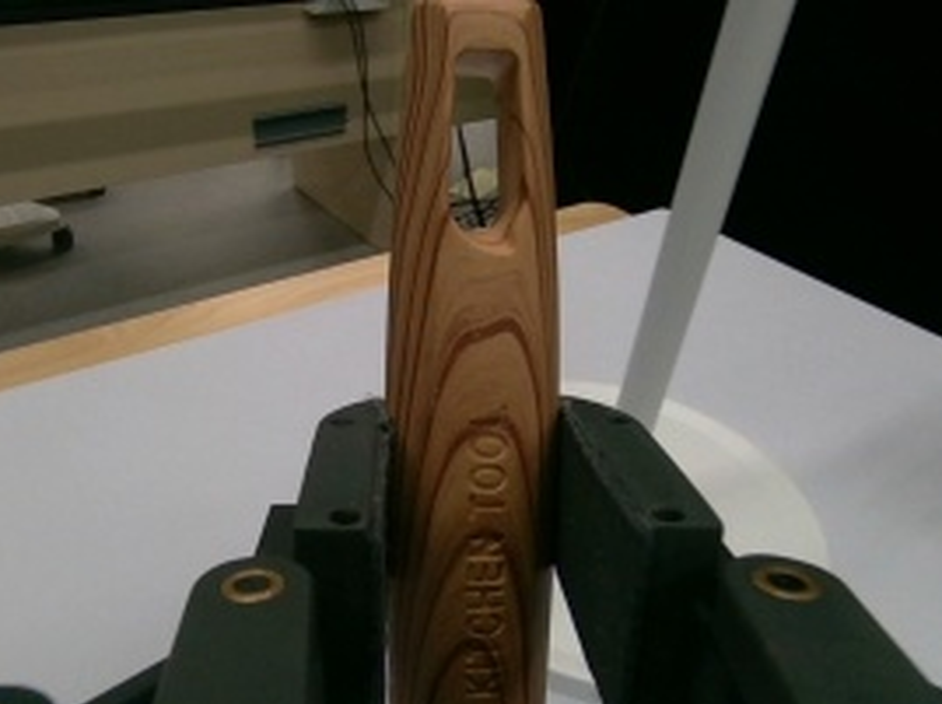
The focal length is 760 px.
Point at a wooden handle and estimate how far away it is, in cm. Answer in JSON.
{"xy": [474, 460], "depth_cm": 9.7}
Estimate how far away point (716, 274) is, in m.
0.60
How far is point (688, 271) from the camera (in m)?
0.29
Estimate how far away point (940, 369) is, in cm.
50.5
